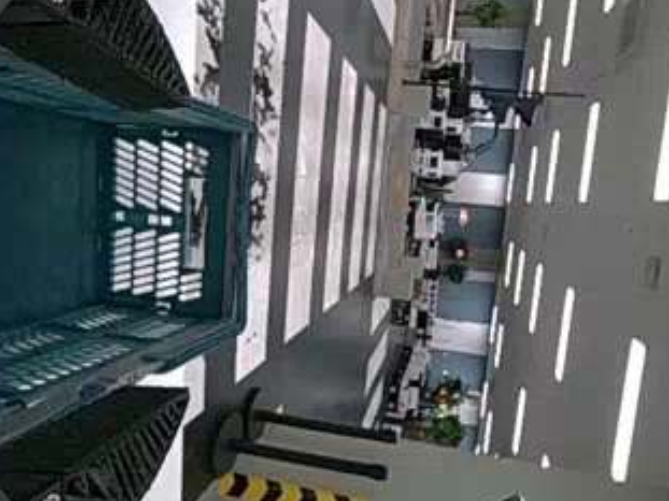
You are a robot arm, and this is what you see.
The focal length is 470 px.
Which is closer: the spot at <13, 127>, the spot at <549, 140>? spot at <13, 127>
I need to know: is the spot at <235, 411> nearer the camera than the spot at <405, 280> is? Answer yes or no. Yes.
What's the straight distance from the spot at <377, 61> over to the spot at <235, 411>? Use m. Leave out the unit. 4.21
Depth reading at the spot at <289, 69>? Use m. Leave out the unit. 2.86
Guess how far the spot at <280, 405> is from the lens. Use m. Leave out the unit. 3.38
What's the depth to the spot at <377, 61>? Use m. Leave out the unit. 5.33
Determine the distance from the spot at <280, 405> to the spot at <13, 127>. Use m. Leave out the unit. 3.23
